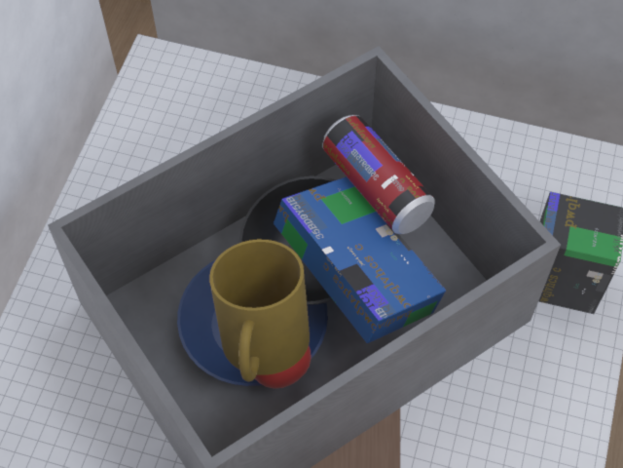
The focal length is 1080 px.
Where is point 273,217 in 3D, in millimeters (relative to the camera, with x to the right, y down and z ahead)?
(-43, -18, 1203)

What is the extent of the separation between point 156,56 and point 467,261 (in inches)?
18.99

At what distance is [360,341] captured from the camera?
3.856 feet

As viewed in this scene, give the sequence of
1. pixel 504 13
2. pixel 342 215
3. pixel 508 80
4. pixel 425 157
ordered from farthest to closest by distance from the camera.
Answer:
pixel 508 80 > pixel 504 13 > pixel 425 157 > pixel 342 215

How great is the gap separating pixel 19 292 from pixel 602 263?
24.97 inches

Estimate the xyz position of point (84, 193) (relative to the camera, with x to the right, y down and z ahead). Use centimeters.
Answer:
(-26.8, -4.8, 127.7)

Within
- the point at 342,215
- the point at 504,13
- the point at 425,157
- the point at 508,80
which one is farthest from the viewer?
the point at 508,80

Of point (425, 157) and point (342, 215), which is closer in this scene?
point (342, 215)

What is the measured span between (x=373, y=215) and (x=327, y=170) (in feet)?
0.607

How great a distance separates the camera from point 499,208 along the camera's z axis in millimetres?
1094

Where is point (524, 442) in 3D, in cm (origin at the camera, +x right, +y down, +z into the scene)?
(22.1, 21.6, 112.0)

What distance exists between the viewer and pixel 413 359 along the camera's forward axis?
1038 mm

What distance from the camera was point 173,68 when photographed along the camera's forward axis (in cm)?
137.1

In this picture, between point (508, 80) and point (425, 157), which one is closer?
point (425, 157)

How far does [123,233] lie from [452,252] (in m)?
0.372

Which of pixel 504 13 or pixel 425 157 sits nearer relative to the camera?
pixel 425 157

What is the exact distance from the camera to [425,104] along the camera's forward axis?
44.44 inches

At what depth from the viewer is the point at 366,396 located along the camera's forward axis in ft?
3.406

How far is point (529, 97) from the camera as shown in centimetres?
139.2

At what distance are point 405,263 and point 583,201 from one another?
204 mm

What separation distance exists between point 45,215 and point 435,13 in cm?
55.4

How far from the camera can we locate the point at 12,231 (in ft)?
4.258

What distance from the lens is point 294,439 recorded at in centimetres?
100.5
